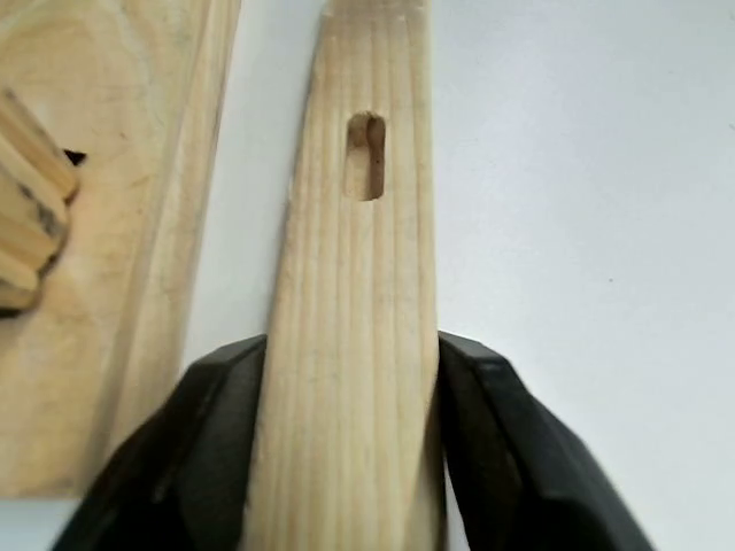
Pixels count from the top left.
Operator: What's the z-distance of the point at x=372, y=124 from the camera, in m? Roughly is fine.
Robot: Approximately 0.11 m.
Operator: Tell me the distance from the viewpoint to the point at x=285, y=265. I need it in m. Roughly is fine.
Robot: About 0.09 m from the camera.
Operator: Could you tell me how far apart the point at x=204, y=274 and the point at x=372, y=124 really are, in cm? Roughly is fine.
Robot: That's roughly 7 cm.
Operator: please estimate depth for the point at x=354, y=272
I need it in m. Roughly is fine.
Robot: That's 0.09 m.
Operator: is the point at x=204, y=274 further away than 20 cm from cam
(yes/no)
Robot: No
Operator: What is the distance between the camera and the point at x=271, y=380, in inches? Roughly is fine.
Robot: Depth: 3 in.
